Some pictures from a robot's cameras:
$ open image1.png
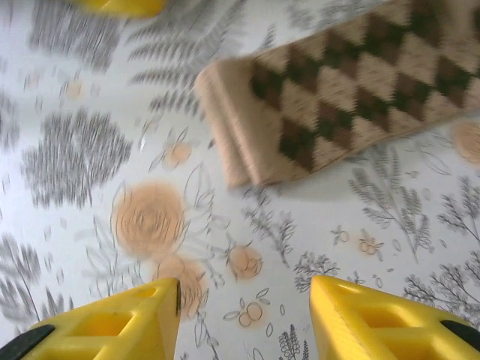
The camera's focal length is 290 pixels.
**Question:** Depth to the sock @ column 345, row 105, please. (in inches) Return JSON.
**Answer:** {"result_in": 6.8}

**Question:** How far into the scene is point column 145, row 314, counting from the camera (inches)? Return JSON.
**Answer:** {"result_in": 2.7}

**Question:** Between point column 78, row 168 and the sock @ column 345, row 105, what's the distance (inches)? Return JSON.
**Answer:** {"result_in": 6.4}

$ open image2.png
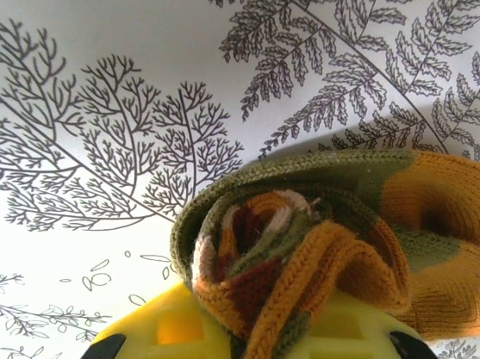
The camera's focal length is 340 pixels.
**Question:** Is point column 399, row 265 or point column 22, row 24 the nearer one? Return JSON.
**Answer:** {"result": "point column 22, row 24"}

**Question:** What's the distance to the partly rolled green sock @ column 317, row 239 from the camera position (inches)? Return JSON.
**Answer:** {"result_in": 2.7}

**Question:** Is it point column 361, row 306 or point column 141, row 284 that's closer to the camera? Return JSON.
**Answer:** {"result": "point column 361, row 306"}

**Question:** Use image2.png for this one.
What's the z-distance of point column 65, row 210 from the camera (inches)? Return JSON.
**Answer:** {"result_in": 3.4}

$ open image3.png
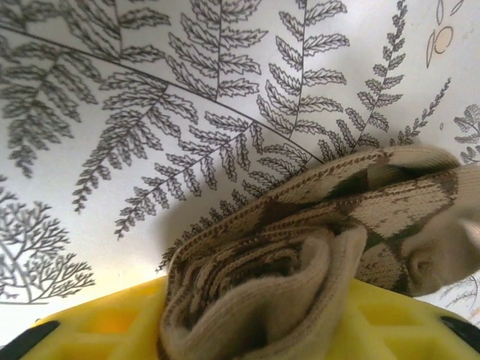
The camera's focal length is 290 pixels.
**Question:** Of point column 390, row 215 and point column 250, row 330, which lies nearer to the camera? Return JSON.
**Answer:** {"result": "point column 250, row 330"}

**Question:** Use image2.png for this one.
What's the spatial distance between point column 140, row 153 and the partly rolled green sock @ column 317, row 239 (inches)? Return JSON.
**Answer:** {"result_in": 1.8}

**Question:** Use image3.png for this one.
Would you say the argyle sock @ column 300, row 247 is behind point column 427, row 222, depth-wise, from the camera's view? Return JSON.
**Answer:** {"result": false}

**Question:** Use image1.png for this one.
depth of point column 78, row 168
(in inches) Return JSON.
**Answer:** {"result_in": 6.7}

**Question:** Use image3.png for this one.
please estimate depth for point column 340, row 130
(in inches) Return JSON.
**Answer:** {"result_in": 3.5}

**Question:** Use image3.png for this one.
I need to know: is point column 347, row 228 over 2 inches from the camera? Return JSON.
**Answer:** {"result": true}

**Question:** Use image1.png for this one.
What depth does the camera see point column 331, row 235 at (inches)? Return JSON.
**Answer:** {"result_in": 6.5}

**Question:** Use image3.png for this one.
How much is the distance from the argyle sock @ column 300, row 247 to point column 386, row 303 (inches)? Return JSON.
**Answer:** {"result_in": 1.0}

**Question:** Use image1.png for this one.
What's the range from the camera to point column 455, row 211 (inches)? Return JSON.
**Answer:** {"result_in": 6.7}

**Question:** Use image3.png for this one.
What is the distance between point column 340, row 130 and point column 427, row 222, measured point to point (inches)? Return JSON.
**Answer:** {"result_in": 1.9}

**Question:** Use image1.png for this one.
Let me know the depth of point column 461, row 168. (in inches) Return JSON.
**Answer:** {"result_in": 7.0}

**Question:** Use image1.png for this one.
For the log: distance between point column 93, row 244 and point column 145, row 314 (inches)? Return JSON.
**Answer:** {"result_in": 4.3}

